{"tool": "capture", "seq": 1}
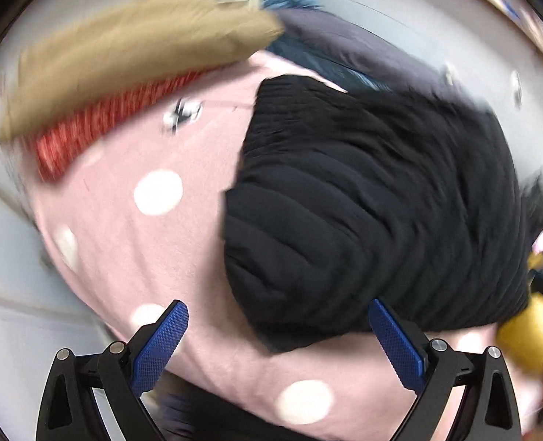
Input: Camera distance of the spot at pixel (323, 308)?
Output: 5.9 inches
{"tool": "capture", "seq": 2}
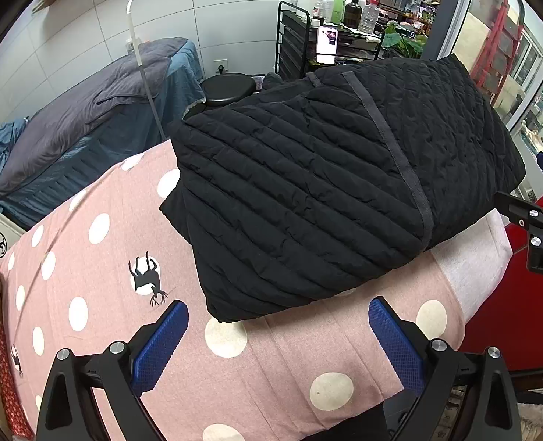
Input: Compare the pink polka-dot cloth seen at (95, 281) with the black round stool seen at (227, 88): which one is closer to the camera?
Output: the pink polka-dot cloth
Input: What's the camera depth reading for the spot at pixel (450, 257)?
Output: 12.1 inches
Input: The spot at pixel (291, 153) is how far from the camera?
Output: 9.0 inches
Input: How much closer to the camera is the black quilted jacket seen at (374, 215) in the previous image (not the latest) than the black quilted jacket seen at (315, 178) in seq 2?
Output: 3.2 inches
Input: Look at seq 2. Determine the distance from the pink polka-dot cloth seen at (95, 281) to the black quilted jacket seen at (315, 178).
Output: 17.8 inches
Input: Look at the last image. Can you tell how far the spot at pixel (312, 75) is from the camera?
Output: 10.2 inches
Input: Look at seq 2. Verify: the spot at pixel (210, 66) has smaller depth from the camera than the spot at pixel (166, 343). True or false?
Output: false
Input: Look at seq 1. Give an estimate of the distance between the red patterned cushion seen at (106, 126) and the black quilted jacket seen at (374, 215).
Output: 19.8 inches
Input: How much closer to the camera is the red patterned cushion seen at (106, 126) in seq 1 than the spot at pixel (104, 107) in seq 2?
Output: 10.2 inches
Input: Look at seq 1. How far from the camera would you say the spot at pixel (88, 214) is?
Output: 10.9 inches
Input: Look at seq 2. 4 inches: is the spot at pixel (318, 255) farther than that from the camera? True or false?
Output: true
